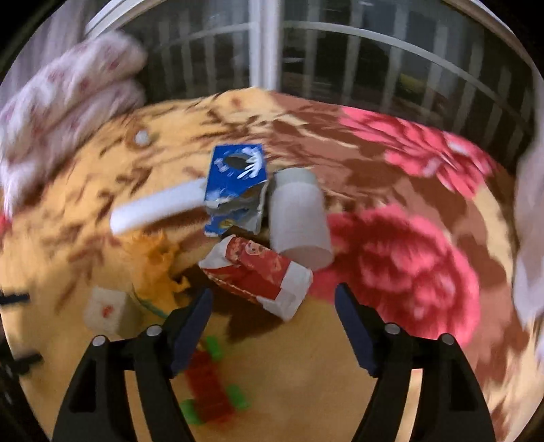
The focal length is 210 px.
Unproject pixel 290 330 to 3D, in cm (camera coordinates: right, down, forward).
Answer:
(1.2, 6.9, 14.3)

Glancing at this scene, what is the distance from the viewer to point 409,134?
12.53 inches

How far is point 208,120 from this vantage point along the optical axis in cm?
34.5

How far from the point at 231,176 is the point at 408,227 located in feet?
0.615

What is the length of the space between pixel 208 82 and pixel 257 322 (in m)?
0.744

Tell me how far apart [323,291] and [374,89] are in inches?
21.00

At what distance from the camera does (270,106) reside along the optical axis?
1.242ft

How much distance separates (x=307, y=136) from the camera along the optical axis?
0.307 meters

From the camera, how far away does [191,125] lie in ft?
1.113

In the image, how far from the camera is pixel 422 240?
18.5 centimetres

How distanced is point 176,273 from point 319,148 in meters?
0.254

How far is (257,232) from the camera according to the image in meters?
0.184

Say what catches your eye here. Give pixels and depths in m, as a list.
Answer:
- beige cube [105,309]: 0.110 m
- orange toy dinosaur [160,268]: 0.139 m
- white roll [156,206]: 0.187 m
- grey cardboard tube [299,221]: 0.146 m
- red-and-white wrapper [261,271]: 0.137 m
- torn blue packet [234,187]: 0.148 m

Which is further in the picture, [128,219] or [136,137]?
[136,137]

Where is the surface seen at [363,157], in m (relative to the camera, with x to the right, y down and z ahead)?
(0.134, -0.116, 0.276)

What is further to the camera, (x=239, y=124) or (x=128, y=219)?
(x=239, y=124)

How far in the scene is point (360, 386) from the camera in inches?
4.44

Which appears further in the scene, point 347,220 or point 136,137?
point 136,137
